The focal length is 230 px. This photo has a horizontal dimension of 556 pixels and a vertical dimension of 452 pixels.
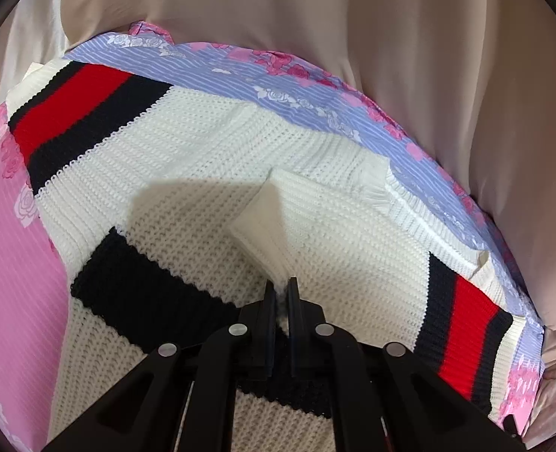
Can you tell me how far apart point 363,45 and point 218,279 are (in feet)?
1.07

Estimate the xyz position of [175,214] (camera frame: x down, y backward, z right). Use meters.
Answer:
(-0.007, -0.124, -0.059)

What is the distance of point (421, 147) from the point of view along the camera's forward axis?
0.30 meters

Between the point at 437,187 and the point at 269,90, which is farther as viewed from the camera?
the point at 437,187

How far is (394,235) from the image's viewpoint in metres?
0.16

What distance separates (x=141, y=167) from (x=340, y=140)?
0.16 metres

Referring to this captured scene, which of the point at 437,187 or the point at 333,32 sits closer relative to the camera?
the point at 333,32

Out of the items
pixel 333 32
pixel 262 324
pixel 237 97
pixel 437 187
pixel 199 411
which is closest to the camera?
pixel 199 411

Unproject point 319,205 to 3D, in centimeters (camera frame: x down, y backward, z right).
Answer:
(-1.4, -14.9, 2.7)

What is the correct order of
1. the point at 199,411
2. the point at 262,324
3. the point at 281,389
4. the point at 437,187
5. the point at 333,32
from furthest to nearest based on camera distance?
the point at 437,187
the point at 333,32
the point at 281,389
the point at 262,324
the point at 199,411

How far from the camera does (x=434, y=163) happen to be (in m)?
0.29

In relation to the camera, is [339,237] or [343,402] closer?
[343,402]

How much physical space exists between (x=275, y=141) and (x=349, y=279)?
110 millimetres

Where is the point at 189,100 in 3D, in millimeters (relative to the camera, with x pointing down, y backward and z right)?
(-104, -161, -74)

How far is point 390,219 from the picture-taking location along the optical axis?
0.530 ft

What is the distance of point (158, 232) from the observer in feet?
0.38

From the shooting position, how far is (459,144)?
23.7 centimetres

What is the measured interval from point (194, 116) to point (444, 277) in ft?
0.82

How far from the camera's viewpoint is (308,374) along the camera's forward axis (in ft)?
0.21

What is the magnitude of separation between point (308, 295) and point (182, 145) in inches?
4.99

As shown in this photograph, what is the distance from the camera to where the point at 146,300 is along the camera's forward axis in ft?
0.33

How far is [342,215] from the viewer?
14.9cm

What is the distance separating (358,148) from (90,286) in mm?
225
